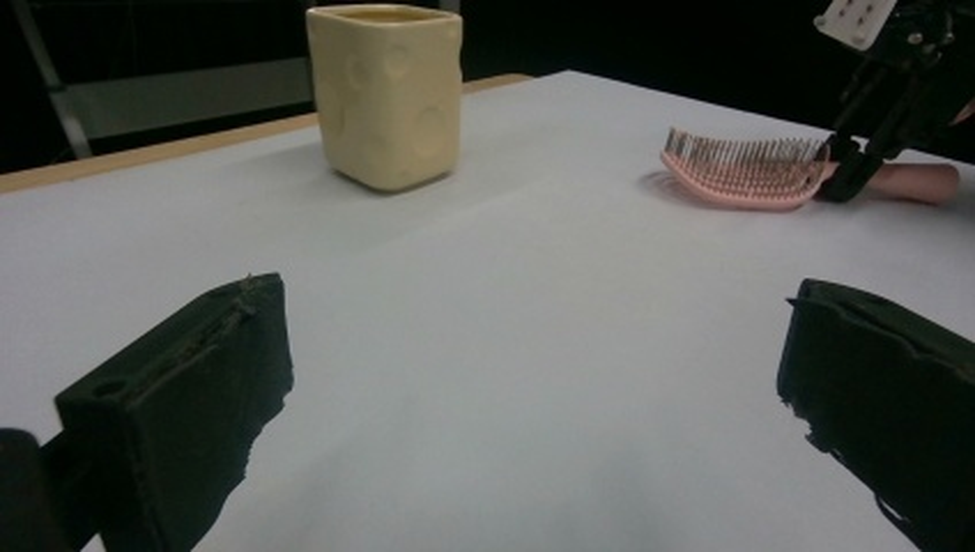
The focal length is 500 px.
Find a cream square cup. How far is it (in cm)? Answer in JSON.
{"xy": [385, 47], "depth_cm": 29.3}
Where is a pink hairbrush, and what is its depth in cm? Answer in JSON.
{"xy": [762, 175], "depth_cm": 37.4}
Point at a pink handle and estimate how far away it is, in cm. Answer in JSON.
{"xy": [923, 182], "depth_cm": 37.6}
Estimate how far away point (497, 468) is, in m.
0.176
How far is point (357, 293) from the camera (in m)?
0.255
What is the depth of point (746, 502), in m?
0.170
